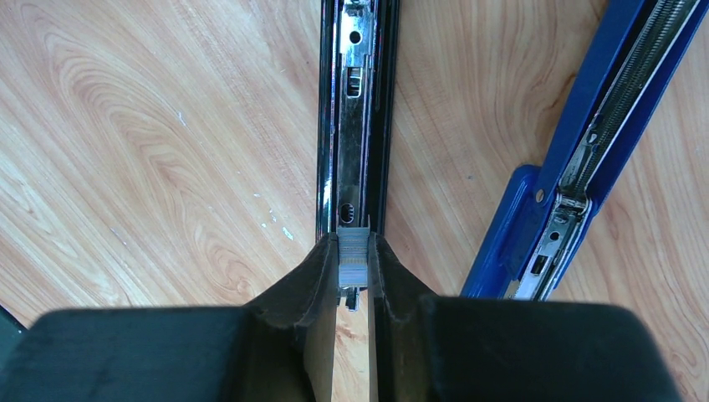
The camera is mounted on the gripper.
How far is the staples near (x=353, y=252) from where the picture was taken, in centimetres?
Approximately 14.5 cm.
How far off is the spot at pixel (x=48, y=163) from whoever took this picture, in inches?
Somewhere near 7.6 in.
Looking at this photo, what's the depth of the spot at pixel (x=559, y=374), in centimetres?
Roughly 3.0 cm.
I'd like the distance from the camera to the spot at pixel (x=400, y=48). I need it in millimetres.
Estimated at 154 mm.
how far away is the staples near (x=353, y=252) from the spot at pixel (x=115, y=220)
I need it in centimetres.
It's about 14.9 cm.
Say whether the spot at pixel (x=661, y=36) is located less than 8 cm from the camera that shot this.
No.
